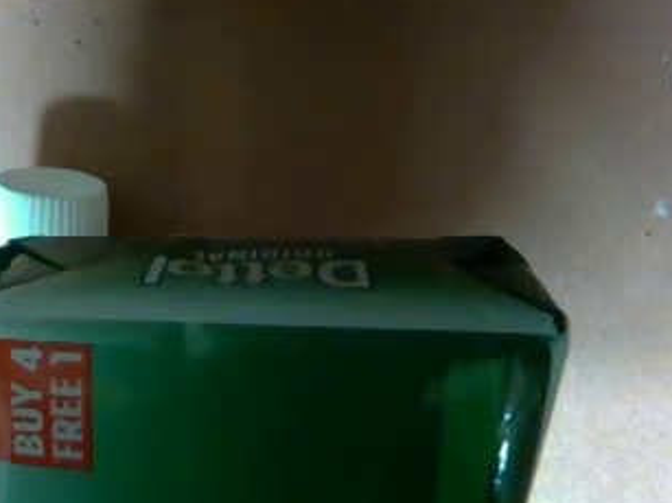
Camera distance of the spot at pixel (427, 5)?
10.5 centimetres
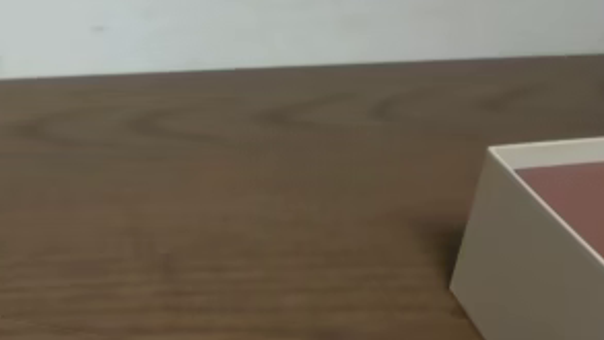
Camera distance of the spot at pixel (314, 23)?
60.2 centimetres
